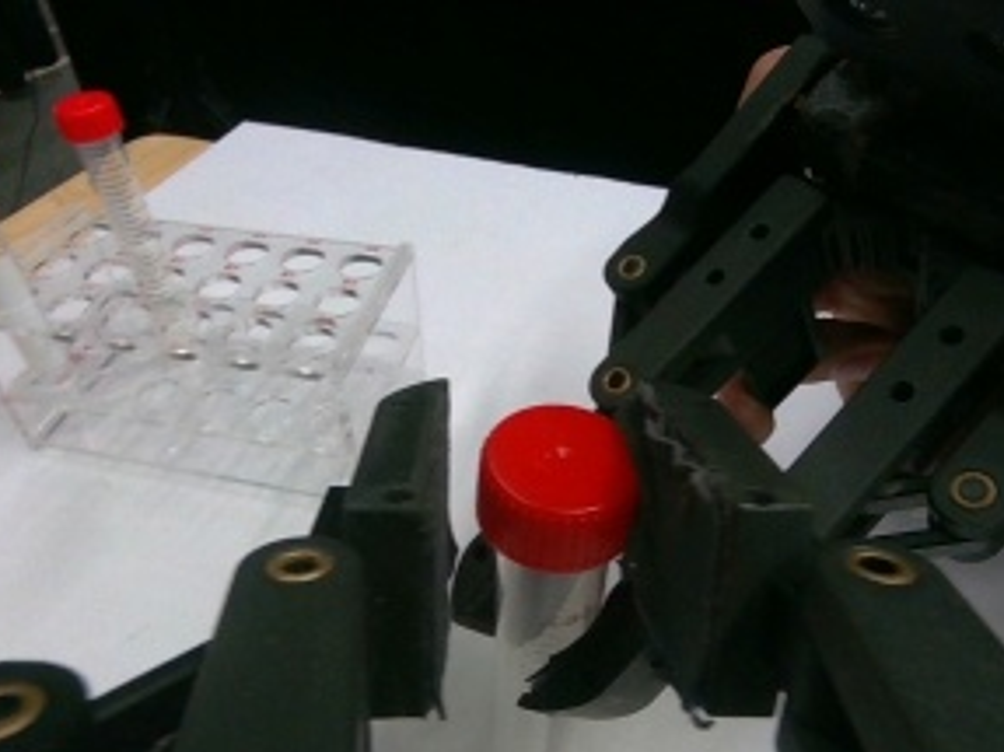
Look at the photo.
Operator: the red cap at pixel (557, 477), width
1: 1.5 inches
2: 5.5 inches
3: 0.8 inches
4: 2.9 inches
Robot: 3
